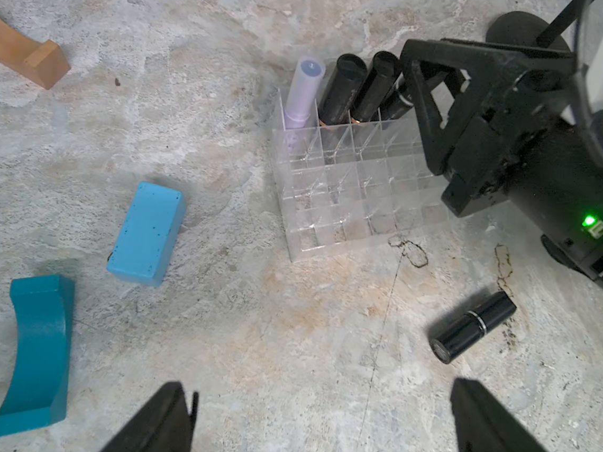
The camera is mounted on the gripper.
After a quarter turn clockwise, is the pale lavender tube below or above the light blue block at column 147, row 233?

below

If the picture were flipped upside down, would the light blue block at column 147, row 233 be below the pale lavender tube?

no

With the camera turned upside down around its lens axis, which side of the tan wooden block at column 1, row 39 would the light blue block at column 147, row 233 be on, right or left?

left

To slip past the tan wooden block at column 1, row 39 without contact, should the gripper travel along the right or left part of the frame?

right

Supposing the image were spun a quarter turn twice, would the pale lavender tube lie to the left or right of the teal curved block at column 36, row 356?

left

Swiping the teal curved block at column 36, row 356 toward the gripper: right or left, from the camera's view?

right

